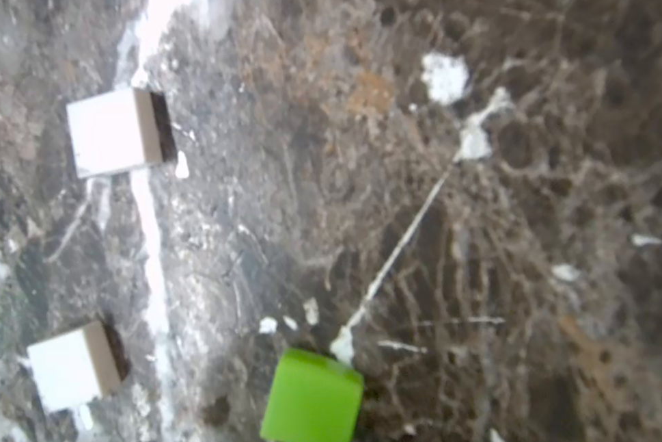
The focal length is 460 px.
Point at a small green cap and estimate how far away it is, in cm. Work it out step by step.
Location: (313, 404)
Endpoints: (269, 395), (356, 419)
Size in the image = √((356 - 269)² + (419 - 395)²) = 90 px
True size ≈ 1.8 cm
Depth = focal length × true size / size in the image = 460 × 1.8 / 90 = 9.2 cm
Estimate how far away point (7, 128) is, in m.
0.117
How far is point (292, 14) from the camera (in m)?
0.095
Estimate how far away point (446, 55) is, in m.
0.088
